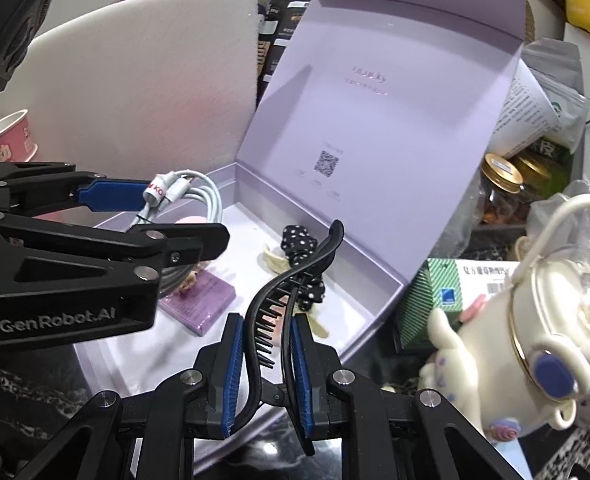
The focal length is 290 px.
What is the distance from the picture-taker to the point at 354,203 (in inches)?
8.81

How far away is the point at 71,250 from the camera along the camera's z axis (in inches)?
2.81

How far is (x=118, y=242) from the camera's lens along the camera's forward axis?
3.17 inches

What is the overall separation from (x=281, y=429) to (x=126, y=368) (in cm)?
13.5

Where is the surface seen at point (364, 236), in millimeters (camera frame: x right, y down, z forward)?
(55, -3, 220)

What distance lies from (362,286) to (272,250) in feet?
0.339

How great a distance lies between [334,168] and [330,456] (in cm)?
22.5

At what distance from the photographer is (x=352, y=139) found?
222mm

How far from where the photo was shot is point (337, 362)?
0.087 metres

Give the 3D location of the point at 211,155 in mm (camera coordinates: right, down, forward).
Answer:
(-89, -92, 292)

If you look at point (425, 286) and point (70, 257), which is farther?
point (425, 286)

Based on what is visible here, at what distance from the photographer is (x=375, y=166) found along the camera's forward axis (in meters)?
0.211

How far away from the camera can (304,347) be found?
9.1 cm

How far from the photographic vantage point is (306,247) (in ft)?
0.762

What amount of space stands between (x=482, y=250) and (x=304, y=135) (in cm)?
27.0

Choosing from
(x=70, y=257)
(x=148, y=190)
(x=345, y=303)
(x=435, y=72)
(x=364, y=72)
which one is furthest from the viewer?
(x=345, y=303)

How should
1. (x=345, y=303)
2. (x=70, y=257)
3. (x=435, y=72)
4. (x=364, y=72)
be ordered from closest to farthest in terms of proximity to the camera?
(x=70, y=257) → (x=435, y=72) → (x=364, y=72) → (x=345, y=303)

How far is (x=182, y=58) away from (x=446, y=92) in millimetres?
223

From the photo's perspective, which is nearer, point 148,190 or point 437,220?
point 148,190

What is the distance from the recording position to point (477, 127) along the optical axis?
6.32 inches

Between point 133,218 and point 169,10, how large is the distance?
0.665 feet

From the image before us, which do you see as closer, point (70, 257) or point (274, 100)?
point (70, 257)

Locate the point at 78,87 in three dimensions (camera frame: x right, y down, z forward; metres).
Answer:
(-0.199, -0.147, 0.184)
